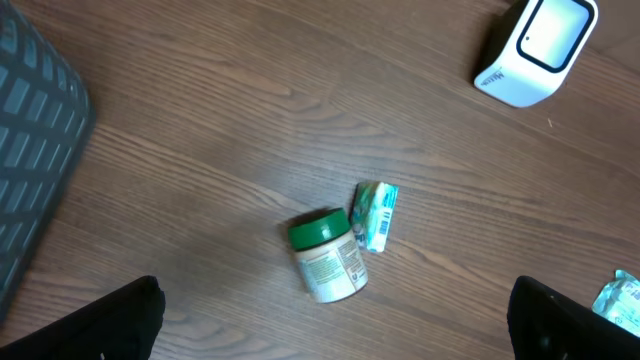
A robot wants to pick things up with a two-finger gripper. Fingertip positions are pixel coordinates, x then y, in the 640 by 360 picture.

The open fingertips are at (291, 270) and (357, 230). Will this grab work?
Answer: Yes

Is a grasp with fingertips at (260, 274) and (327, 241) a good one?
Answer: No

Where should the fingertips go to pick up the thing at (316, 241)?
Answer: [[297, 285], [354, 223]]

